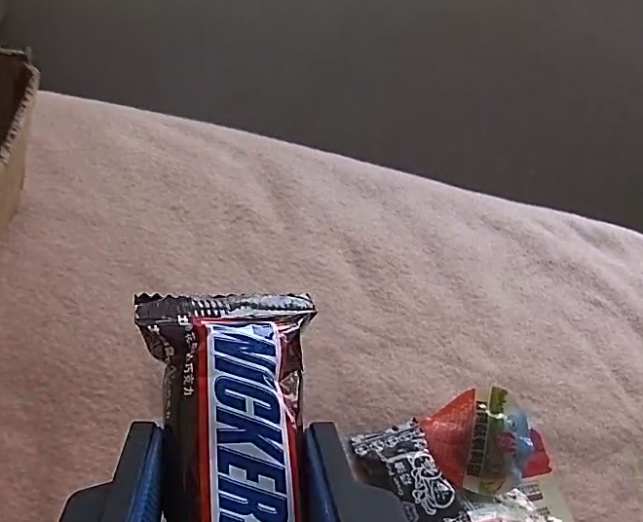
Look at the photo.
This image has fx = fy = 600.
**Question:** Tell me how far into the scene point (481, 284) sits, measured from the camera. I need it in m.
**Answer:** Around 0.309 m

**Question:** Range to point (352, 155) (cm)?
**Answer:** Around 81.4 cm

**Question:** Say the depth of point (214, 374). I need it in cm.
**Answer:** Around 11.4 cm

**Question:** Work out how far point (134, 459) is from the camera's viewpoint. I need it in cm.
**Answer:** Around 10.0 cm

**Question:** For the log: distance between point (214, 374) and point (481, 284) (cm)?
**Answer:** Around 22.2 cm

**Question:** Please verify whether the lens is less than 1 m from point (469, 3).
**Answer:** Yes

